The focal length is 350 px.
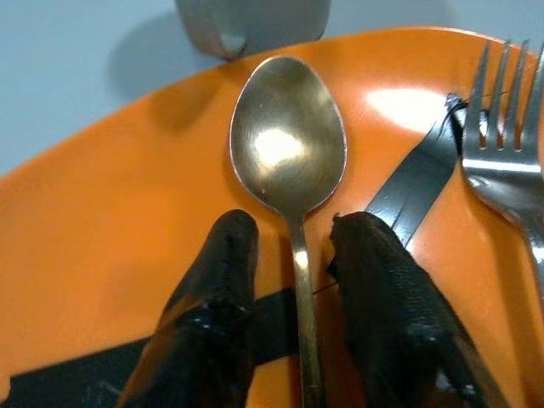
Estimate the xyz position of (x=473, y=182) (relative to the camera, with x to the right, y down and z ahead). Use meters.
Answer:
(0.065, -0.006, 0.109)

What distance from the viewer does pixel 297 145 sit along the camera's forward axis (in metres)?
0.118

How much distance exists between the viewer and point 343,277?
0.082 meters

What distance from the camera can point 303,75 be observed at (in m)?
0.126

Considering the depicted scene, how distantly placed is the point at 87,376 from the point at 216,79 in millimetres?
104

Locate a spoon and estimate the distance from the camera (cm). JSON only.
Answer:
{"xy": [287, 140], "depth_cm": 11.8}

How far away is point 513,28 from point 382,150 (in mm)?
81

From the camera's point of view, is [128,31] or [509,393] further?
[128,31]

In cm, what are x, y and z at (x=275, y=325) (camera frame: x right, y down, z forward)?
(0.1, 3.6, 9.8)

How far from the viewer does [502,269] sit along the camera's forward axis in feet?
0.328

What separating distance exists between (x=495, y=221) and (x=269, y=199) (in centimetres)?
7.1

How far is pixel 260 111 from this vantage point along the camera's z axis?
0.399 feet

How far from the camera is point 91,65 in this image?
156 mm

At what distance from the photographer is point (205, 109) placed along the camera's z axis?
0.125 meters

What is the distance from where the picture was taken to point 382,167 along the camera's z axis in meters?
0.116

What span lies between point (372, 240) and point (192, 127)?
0.078 m

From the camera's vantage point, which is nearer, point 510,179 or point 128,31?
point 510,179
